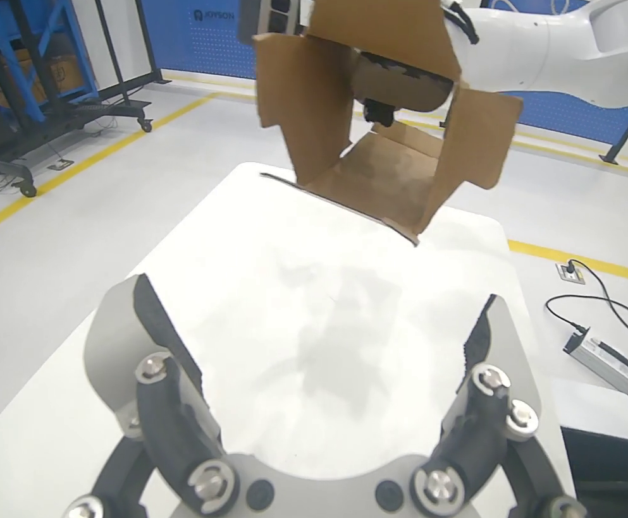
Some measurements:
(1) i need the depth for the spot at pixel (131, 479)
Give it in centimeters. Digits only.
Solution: 6.9
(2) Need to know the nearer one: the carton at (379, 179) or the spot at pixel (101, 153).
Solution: carton at (379, 179)
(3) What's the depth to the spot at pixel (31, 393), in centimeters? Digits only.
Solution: 30.6
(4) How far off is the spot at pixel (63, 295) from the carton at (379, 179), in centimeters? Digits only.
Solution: 140.9
